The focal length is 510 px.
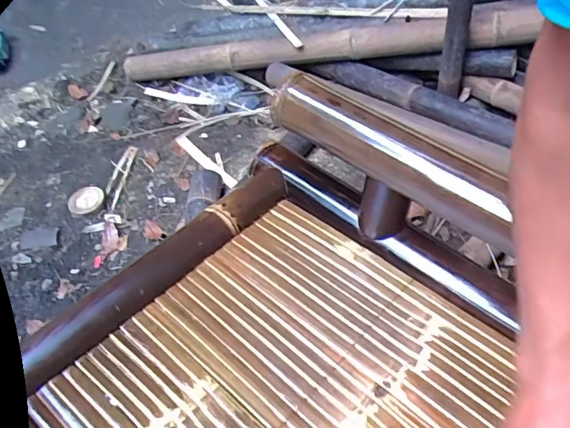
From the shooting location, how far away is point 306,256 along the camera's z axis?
0.720 metres

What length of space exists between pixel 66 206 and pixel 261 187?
28.30 inches

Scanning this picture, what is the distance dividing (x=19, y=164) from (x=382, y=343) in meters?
1.147

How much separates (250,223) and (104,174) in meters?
0.722

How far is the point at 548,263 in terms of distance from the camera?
396mm

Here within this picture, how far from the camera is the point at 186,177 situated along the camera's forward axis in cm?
129.8

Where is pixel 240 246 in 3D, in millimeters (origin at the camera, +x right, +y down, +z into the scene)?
(-64, 46, 722)

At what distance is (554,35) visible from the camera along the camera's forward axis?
317 millimetres

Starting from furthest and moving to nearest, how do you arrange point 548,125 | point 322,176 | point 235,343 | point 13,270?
point 13,270
point 322,176
point 235,343
point 548,125

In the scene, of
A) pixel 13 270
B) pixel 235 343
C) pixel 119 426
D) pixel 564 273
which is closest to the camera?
pixel 564 273

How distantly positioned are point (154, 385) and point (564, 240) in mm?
448

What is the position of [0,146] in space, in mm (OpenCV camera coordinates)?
(-795, -190, 1417)

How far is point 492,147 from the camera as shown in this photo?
1.058 meters

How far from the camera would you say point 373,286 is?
680mm

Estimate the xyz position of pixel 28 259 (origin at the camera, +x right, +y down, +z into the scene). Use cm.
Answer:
(-59.1, 10.5, 117.0)

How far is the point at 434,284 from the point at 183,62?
3.654 feet

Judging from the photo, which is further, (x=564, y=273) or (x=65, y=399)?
(x=65, y=399)

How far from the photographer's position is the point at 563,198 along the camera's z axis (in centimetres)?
37.4

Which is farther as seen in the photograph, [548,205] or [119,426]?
[119,426]

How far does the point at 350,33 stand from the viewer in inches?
54.24

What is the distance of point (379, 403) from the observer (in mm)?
576

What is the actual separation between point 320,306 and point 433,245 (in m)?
0.174
